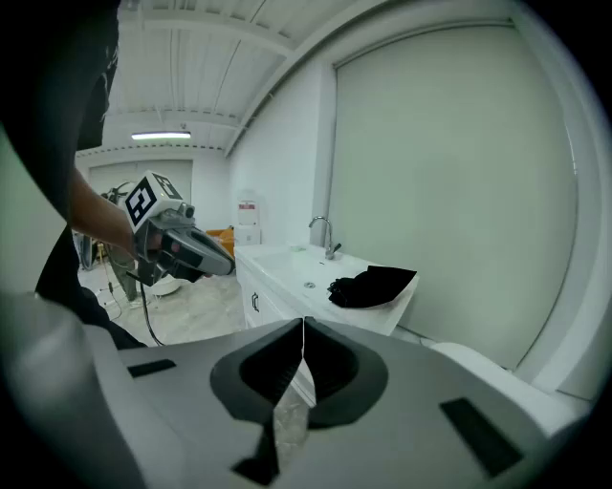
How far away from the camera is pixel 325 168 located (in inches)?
40.66

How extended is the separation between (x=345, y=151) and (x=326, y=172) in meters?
0.216

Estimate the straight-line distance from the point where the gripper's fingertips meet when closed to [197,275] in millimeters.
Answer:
205

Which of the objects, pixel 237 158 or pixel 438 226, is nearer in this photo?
pixel 438 226

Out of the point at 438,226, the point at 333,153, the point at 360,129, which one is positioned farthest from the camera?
the point at 333,153

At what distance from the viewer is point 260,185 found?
5.888ft

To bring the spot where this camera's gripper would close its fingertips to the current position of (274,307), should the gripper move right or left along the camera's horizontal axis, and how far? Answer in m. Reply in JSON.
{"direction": "left", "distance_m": 0.130}

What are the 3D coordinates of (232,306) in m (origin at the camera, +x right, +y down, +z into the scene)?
(-0.822, 0.691, 1.441)

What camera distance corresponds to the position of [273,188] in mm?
1526

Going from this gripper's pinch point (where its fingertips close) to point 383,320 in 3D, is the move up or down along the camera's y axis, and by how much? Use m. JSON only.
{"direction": "down", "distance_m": 0.169}

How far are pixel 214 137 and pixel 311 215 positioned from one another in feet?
12.580

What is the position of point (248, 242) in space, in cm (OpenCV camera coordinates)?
(-73.4, -3.0, 174.4)

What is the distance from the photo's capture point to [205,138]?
2707 mm

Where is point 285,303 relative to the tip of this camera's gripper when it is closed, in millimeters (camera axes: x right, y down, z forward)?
(-70, 164, 401)

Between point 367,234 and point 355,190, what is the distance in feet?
1.036

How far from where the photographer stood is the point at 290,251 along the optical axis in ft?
3.498

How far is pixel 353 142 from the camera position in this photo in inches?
34.92

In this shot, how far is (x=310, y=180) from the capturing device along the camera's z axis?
1.044 meters

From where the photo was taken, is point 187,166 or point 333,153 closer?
point 333,153

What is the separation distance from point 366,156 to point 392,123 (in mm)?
270

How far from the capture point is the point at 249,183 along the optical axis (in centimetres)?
216.8

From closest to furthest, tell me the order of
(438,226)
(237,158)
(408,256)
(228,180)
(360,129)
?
1. (438,226)
2. (408,256)
3. (360,129)
4. (237,158)
5. (228,180)

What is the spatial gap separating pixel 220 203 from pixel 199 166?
1.286 meters

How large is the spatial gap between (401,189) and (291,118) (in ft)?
4.111

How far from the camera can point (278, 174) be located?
4.621ft

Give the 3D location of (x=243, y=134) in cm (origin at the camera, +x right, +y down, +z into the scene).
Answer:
(-135.4, -238.1, 251.0)

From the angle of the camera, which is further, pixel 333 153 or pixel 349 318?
pixel 333 153
